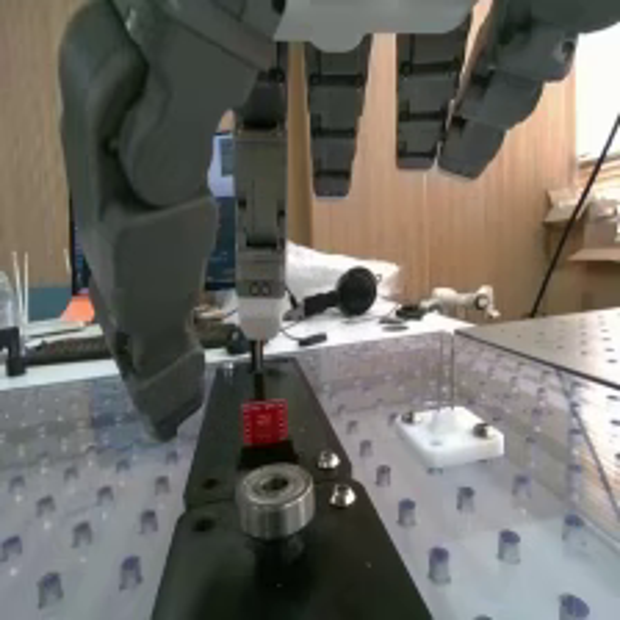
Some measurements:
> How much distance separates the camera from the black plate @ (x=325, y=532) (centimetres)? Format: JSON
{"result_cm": 12.1}
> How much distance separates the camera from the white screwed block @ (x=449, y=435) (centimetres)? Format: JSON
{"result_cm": 17.7}
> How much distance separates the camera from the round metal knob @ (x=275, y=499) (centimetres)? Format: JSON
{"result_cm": 10.9}
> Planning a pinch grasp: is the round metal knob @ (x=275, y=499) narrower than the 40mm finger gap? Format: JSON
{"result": true}
